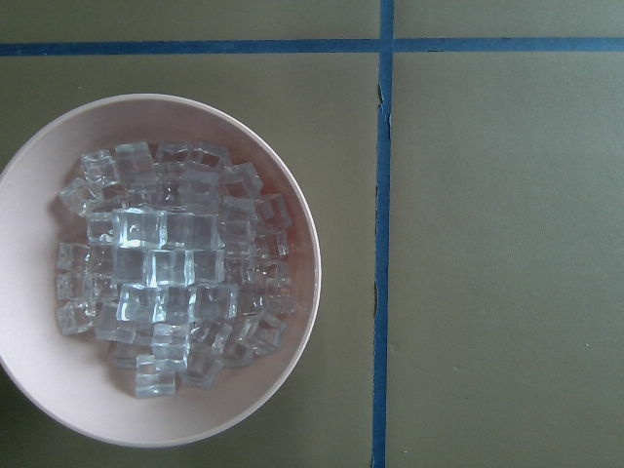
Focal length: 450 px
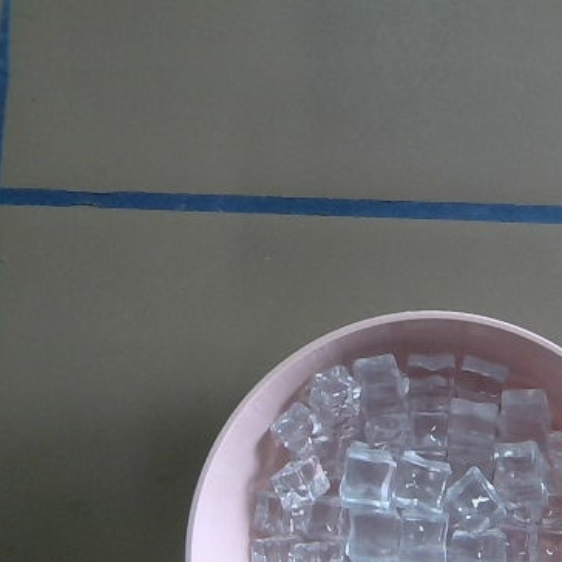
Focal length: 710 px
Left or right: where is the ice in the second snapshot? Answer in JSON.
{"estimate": "right"}
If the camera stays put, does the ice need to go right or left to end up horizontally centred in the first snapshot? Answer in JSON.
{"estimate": "right"}
